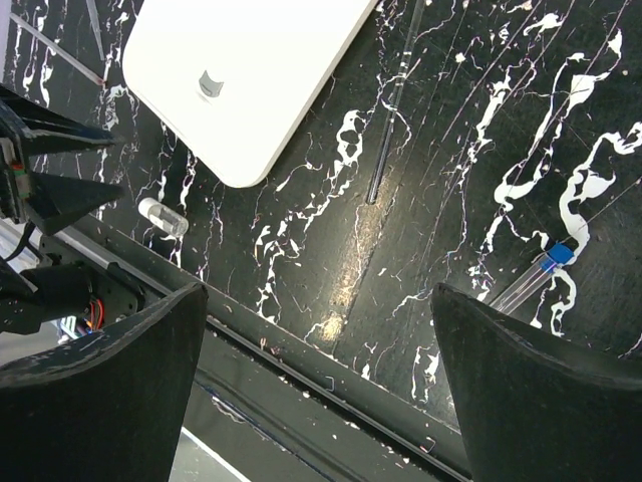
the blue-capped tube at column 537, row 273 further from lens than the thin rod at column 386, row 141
no

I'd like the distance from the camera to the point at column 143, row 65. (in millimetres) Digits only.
402

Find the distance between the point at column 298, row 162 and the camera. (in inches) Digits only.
13.5

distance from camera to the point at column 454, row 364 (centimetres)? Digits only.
12.3

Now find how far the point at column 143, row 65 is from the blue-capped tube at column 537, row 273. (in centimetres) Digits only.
41.2

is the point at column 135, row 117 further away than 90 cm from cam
no

